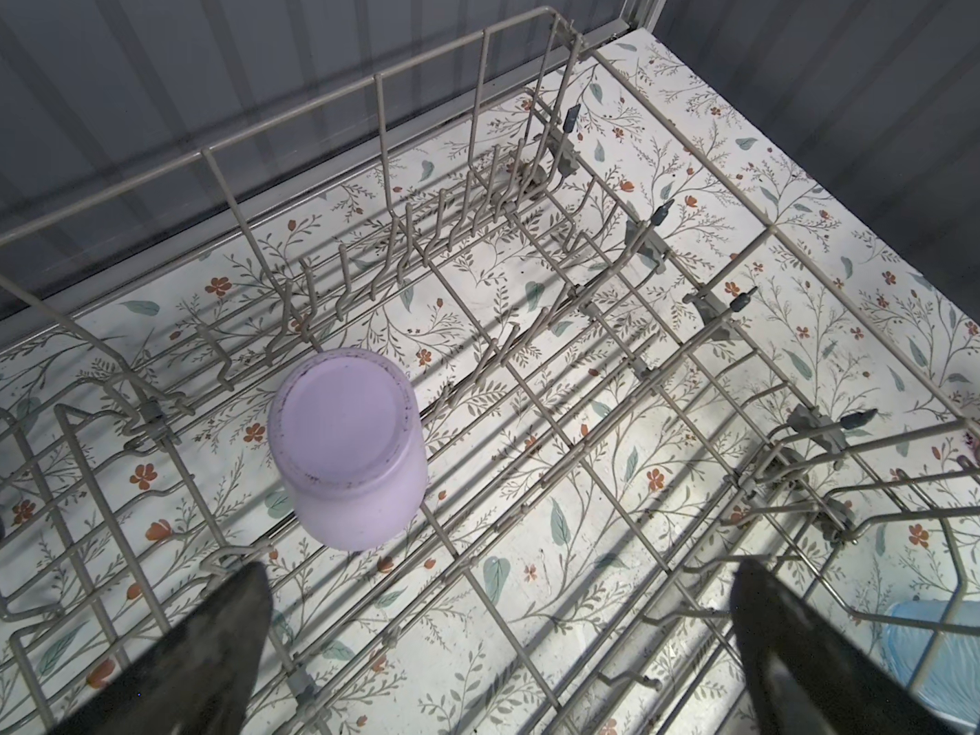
**Question:** Give the lateral move that would center the gripper on the lilac cup. (in centimetres)
**Answer:** Roughly 6.3 cm to the left for the lilac cup.

**Question:** Along the viewing direction, how far away is the lilac cup? (in centimetres)
**Answer:** Approximately 19.3 cm.

